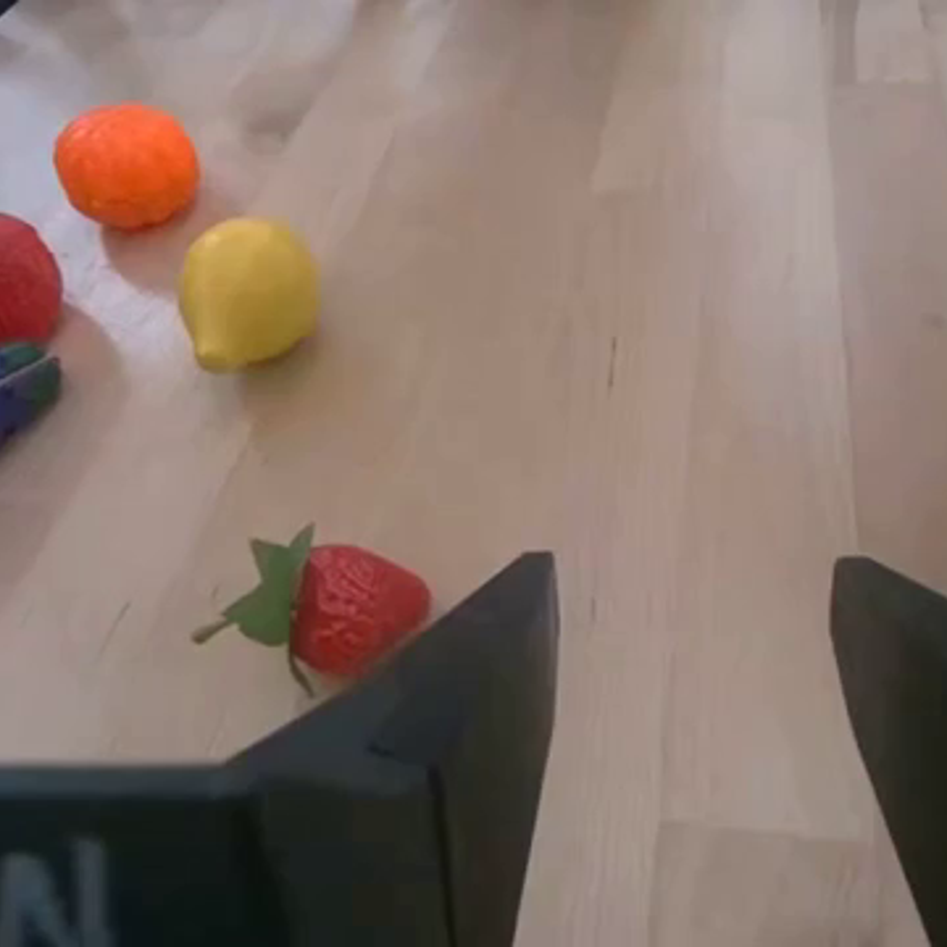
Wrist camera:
Prompt: Suppose someone nudged the lemon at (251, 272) closer to the gripper. In the camera's view, would it shift right or left?
Response: Right.

Prompt: From the camera's view, if the gripper moved a little rightward, would the space between it and the lemon get larger or smaller?
Response: Larger.

Prompt: Viewed upside down, would the lemon look lower in the photo than the strawberry at (338, 603)?
Response: Yes.

